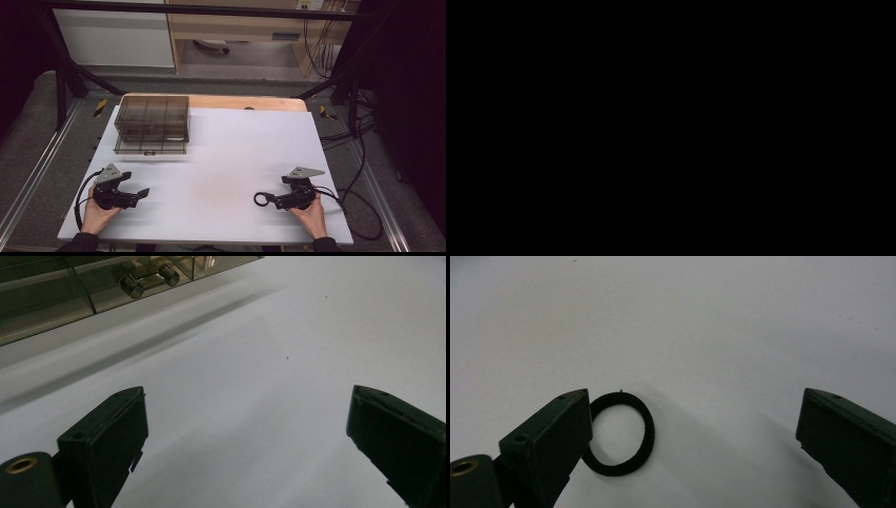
What's the range from the camera to the spot at pixel column 556, row 283 in inches? A rough figure will do.
Answer: 9in
which one is more distant the spot at pixel column 492, row 331 or the spot at pixel column 788, row 365
Answer: The spot at pixel column 492, row 331
how far the spot at pixel column 556, row 283 from the spot at pixel column 788, row 365
Give it in inches. A rough figure will do.
Answer: 9in
the depth at the spot at pixel column 669, row 303 in inches? A rough figure will do.
Answer: 7in
ok so the spot at pixel column 797, row 347 and the spot at pixel column 753, row 489, which one is further away from the camera in this shot
Answer: The spot at pixel column 797, row 347
Quick check: how far is the spot at pixel column 596, row 366 from the spot at pixel column 797, row 347 in inches? A rough figure will do.
Answer: 5in
Taking depth into account, what's the distance between the spot at pixel column 492, row 331 and the spot at pixel column 669, row 303 in inches? A rough figure will do.
Answer: 6in
I want to know how far the spot at pixel column 596, row 366 is from the camera. Give it in inches. A rough figure will do.
Answer: 6in
